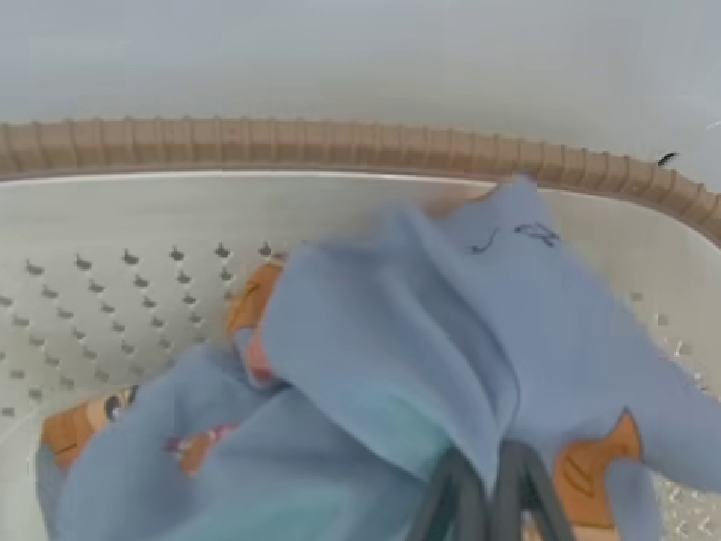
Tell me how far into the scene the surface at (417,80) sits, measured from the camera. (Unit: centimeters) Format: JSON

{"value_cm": 23.2}

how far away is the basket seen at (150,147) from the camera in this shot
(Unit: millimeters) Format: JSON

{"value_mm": 195}

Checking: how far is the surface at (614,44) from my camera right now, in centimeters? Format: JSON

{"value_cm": 22.1}

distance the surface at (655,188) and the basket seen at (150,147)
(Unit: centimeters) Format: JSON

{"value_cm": 13.7}

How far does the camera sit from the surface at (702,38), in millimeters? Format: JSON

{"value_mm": 219}

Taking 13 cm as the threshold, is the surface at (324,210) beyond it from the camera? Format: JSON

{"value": true}

